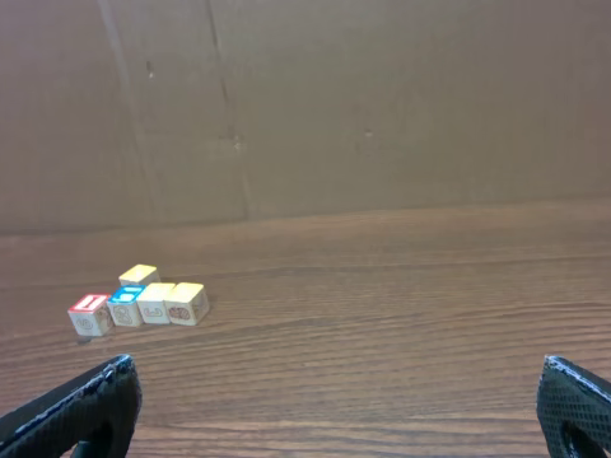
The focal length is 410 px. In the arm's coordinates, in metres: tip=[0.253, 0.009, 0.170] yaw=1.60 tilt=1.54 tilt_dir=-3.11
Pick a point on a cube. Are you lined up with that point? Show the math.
Cube: at (89, 313)
Spot straight below the gripper: below the picture
Gap right in the picture: about -0.260 m
Gap up in the picture: about 0.254 m
Picture right, in the arm's axes = (cos(yaw), sin(yaw)) = (cos(1.60), sin(1.60)) = (-0.029, 1.000)
Picture up, in the arm's axes = (-sin(yaw), cos(yaw)) = (-1.000, -0.029)
Move = gap right * picture right + gap up * picture up = -0.260 * (-0.029, 1.000) + 0.254 * (-1.000, -0.029) = (-0.246, -0.267) m
New position = tip + move = (0.253, 0.009) + (-0.246, -0.267) = (0.007, -0.258) m
Length of the move = sqrt((-0.246)^2 + (-0.267)^2) = 0.363 m
Lined up (within 0.02 m)? 0.363 >= 0.02, so no
